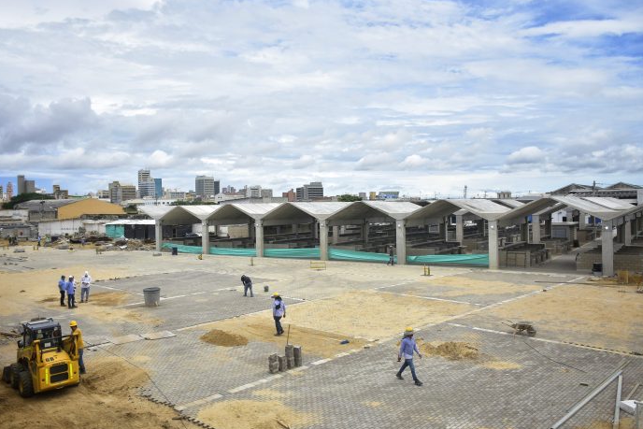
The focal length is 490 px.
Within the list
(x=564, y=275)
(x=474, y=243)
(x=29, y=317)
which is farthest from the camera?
(x=474, y=243)

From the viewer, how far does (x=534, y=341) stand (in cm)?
1596

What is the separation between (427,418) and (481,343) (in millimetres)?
6204

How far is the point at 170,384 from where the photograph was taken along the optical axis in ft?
41.1

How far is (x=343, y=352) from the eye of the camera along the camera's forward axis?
15.1m

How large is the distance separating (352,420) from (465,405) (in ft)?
8.58

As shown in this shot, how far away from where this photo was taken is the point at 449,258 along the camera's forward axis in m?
35.6

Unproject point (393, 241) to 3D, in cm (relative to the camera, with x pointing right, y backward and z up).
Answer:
(772, -5291, -290)

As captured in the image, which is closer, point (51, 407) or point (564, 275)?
point (51, 407)

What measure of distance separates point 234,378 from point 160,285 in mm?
17951

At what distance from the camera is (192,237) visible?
206 ft

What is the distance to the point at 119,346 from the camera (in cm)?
1610

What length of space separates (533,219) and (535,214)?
2760 mm

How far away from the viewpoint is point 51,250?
191ft

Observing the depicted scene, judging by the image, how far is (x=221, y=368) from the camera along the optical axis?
13.8 metres

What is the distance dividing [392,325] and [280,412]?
8414 mm

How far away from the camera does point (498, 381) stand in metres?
12.4

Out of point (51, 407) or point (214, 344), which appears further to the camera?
point (214, 344)

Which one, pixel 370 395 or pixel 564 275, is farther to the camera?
pixel 564 275

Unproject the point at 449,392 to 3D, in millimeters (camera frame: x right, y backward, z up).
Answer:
(3020, -11839, -4210)

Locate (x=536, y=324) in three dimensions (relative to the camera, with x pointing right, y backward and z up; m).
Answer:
(7.80, -18.16, -4.00)

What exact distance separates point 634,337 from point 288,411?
12018 millimetres

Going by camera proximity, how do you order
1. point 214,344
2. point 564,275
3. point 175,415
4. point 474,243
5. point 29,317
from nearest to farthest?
point 175,415
point 214,344
point 29,317
point 564,275
point 474,243
